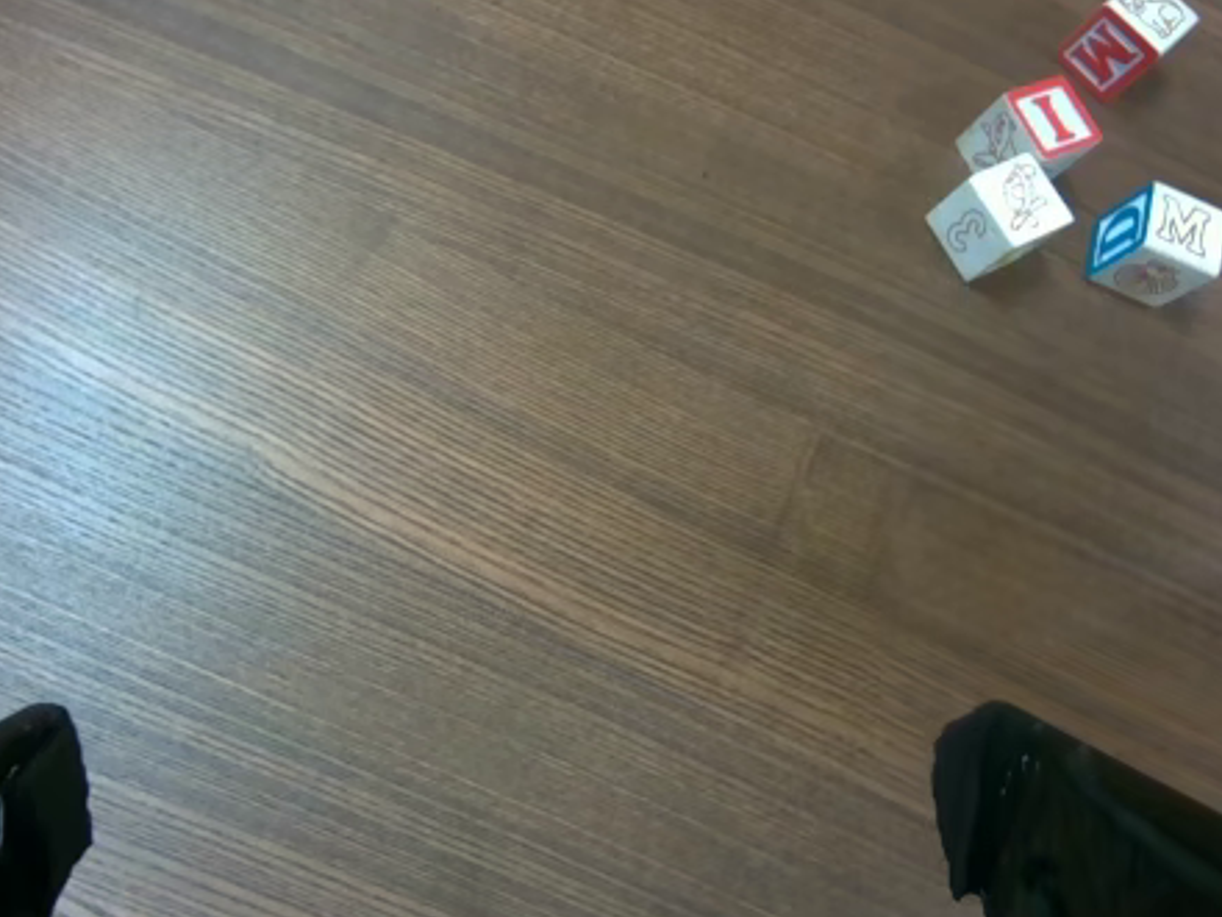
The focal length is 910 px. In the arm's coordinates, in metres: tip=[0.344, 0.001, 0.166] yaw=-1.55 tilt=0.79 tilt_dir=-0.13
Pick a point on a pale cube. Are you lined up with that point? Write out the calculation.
Pale cube: pixel (998, 218)
Where the gripper would land if lowered straight down: (428, 738)
Error right in the picture: about 0.189 m
Error up in the picture: about 0.173 m
Picture right, in the arm's axes = (cos(yaw), sin(yaw)) = (cos(-1.55), sin(-1.55)) = (0.021, -1.000)
Picture up, in the arm's axes = (-sin(yaw), cos(yaw)) = (1.000, 0.021)
Move = error right * picture right + error up * picture up = 0.189 * (0.021, -1.000) + 0.173 * (1.000, 0.021) = (0.177, -0.185) m
Target = tip + move = (0.344, 0.001) + (0.177, -0.185) = (0.521, -0.184) m
Length of the move = sqrt(0.177^2 + (-0.185)^2) = 0.256 m
Lined up (within 0.02 m)? 0.256 >= 0.02, so no
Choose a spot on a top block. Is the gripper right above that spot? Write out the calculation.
Top block: pixel (1145, 18)
Where the gripper would land if lowered straight down: (428, 738)
Error right in the picture: about 0.267 m
Error up in the picture: about 0.269 m
Picture right, in the arm's axes = (cos(yaw), sin(yaw)) = (cos(-1.55), sin(-1.55)) = (0.021, -1.000)
Picture up, in the arm's axes = (-sin(yaw), cos(yaw)) = (1.000, 0.021)
Move = error right * picture right + error up * picture up = 0.267 * (0.021, -1.000) + 0.269 * (1.000, 0.021) = (0.275, -0.261) m
Target = tip + move = (0.344, 0.001) + (0.275, -0.261) = (0.619, -0.260) m
Length of the move = sqrt(0.275^2 + (-0.261)^2) = 0.379 m
Lined up (within 0.02 m)? 0.379 >= 0.02, so no
